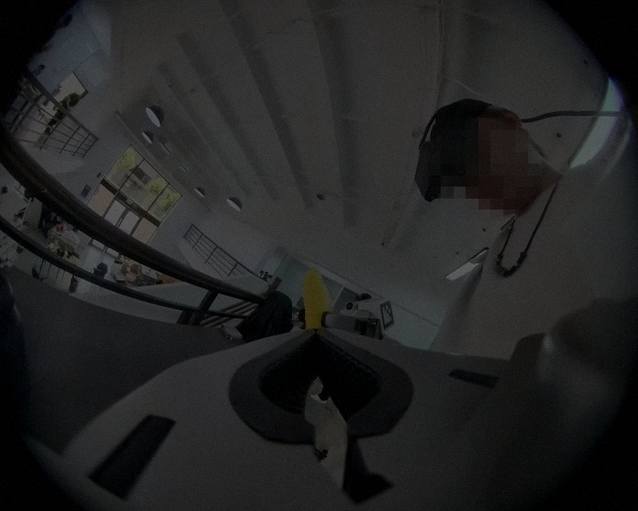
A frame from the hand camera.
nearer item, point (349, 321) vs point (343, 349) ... Point (343, 349)
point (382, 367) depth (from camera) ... 0.06 m
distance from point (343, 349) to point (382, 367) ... 0.03 m
